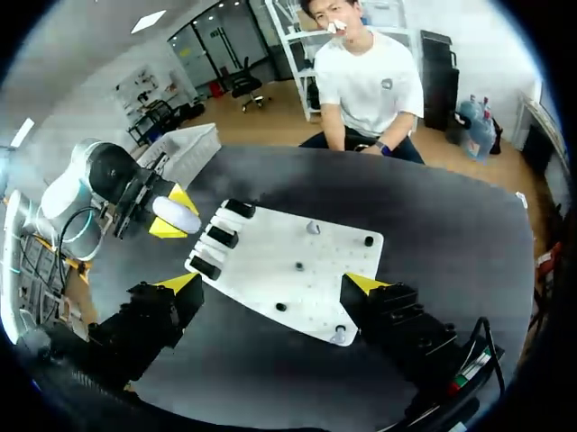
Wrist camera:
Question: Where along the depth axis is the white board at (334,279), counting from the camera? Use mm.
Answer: 226 millimetres

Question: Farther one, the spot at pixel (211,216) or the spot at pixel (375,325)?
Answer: the spot at pixel (211,216)

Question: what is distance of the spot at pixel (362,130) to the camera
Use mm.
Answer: 779 millimetres

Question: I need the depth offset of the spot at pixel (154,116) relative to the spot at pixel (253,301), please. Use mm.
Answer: 2537 millimetres

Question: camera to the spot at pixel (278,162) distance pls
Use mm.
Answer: 415 millimetres

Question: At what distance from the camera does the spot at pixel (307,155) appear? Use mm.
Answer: 400 millimetres

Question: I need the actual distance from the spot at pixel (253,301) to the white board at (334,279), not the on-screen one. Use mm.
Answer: 112 millimetres

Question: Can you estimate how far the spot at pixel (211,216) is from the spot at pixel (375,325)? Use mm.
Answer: 361 millimetres

